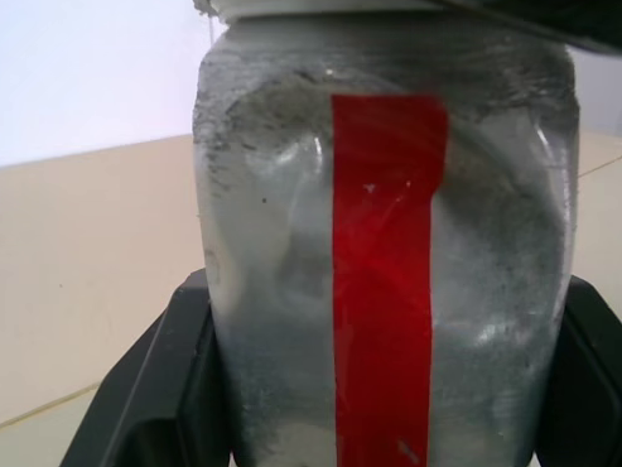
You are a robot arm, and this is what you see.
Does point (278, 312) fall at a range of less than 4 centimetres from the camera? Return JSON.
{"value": false}
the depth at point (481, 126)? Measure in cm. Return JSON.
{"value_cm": 5.6}
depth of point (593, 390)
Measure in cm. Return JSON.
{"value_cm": 6.1}
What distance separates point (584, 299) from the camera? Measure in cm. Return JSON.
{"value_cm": 7.2}
